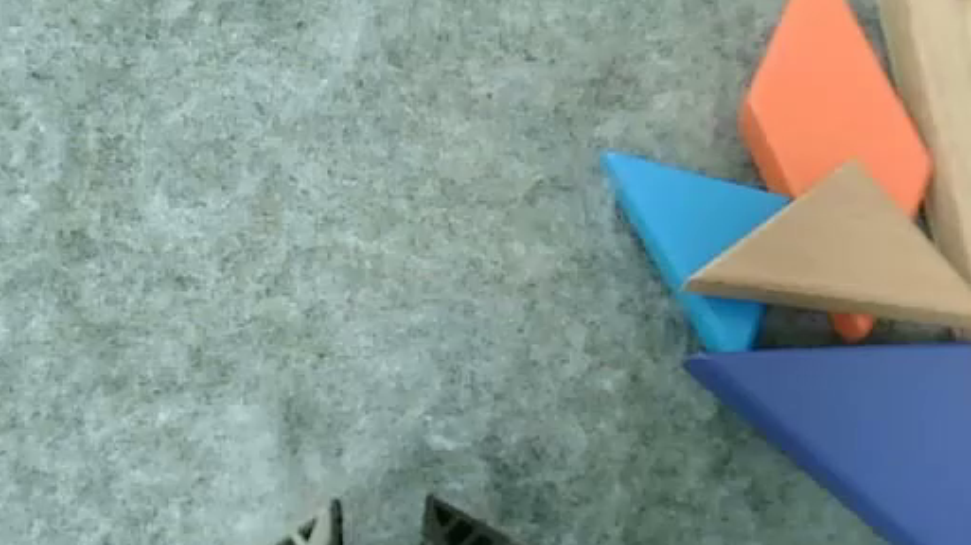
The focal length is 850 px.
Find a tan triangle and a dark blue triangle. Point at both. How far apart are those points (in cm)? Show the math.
Tan triangle: pixel (841, 256), depth ~ 14.4 cm
Dark blue triangle: pixel (890, 438), depth ~ 14.0 cm
Offset in the image plane ~ 3.1 cm
Depth offset = 14.4 - 14.0 = 0.4 cm
Distance = sqrt(offset in the image plane**2 + depth offset**2) = sqrt(3.1**2 + 0.4**2) = 3.1 cm
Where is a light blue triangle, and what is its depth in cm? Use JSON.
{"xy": [680, 220], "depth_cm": 15.2}
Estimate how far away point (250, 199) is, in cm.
16.7
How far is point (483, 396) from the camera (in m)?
0.15
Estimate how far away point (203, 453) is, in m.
0.15
